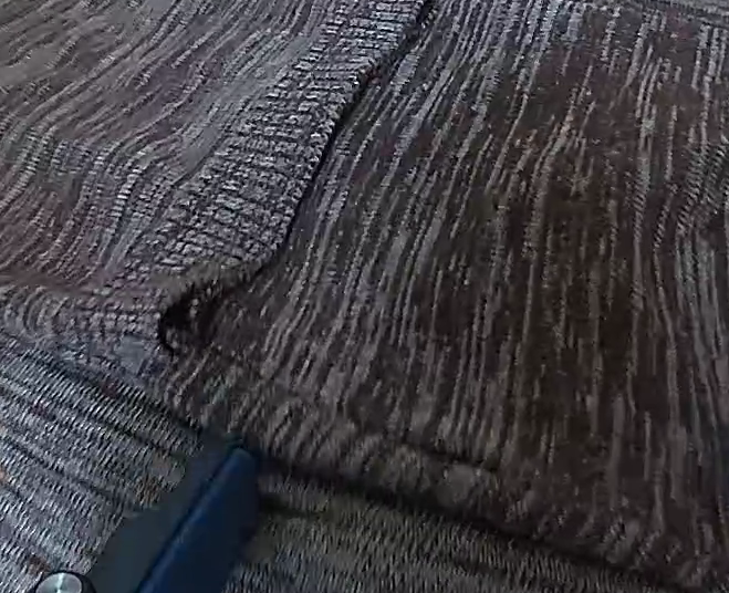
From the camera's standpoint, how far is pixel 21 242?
171 millimetres

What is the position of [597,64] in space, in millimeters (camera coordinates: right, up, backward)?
(58, 59, -158)

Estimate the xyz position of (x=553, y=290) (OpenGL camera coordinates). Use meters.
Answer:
(0.035, 0.001, -0.124)

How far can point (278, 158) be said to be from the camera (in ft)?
0.52

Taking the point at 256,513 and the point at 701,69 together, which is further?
the point at 701,69

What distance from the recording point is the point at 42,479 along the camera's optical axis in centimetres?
12.8

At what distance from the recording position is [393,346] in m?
0.13

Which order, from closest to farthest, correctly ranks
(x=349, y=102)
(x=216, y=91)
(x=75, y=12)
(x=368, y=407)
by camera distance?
(x=368, y=407) < (x=349, y=102) < (x=216, y=91) < (x=75, y=12)

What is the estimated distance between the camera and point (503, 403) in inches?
4.47

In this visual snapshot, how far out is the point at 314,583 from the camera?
0.10 metres

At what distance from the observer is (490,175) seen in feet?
0.47

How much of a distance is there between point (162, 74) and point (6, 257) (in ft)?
0.26

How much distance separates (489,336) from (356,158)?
57mm

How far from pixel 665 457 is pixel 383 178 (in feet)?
0.28

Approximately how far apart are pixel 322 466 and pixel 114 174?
10.6 cm

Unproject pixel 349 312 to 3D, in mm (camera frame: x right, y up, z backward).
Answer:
(-3, -3, -133)

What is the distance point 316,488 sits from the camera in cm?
11.5

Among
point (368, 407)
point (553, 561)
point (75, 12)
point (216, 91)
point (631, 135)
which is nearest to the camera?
point (553, 561)

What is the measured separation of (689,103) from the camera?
0.14m

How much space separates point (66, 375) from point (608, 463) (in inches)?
4.50

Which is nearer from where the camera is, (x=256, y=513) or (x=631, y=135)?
(x=256, y=513)
